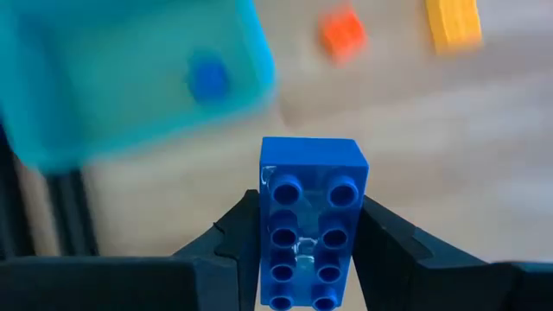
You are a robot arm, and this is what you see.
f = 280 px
am i right that the spot at 361,225 is further from camera than the spot at 20,61
nope
am i right that the long blue block at 308,229 is further from camera than the spot at 362,109
nope
For this image, is the spot at 284,76 less than 10cm away from the camera?
nope
